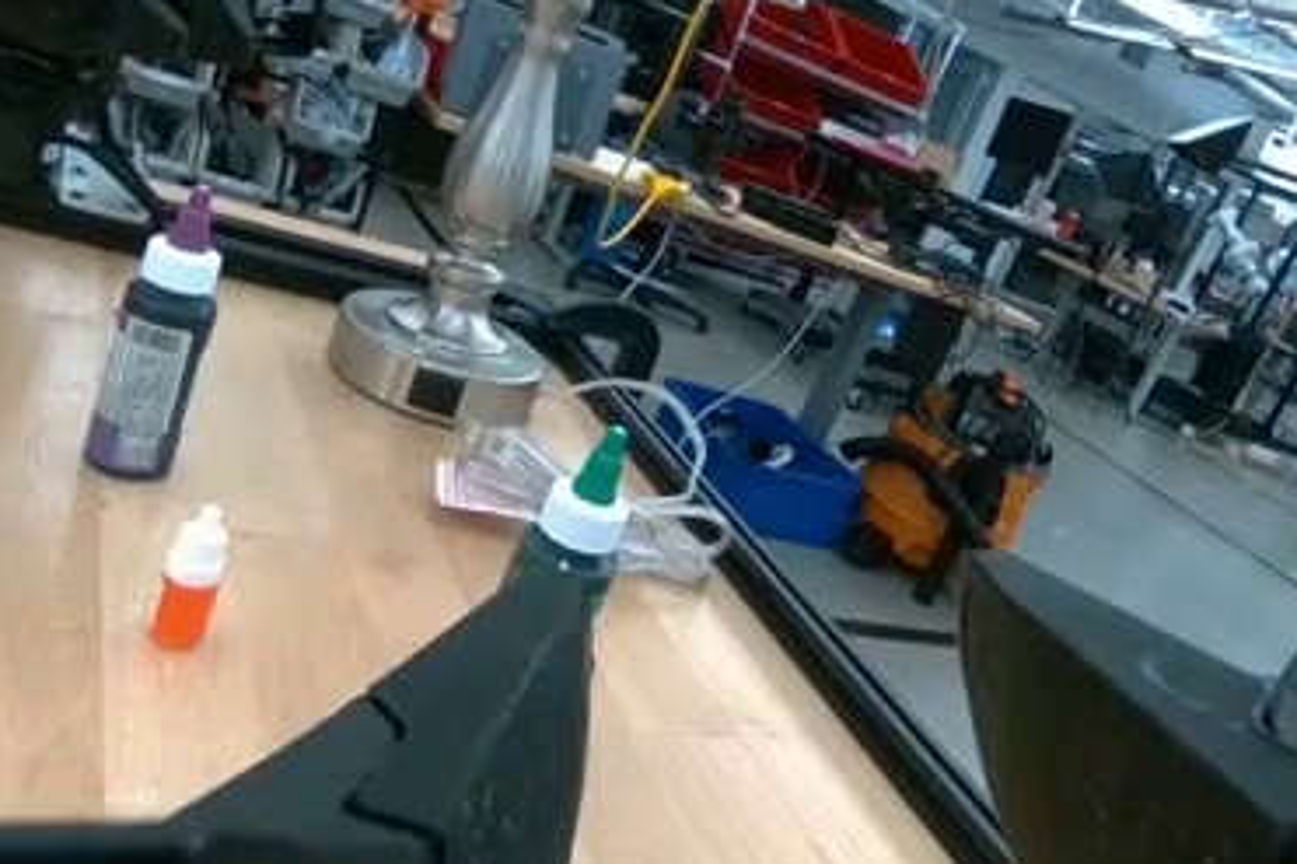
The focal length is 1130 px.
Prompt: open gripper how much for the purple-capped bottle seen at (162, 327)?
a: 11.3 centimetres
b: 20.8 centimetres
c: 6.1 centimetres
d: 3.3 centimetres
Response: d

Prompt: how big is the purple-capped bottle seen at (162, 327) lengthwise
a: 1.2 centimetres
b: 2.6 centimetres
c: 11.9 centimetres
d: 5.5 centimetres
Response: c

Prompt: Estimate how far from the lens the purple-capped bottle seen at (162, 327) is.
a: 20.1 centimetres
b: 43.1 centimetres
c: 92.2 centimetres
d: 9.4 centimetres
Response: b

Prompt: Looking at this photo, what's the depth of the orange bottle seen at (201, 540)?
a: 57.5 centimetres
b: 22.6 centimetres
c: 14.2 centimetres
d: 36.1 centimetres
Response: d

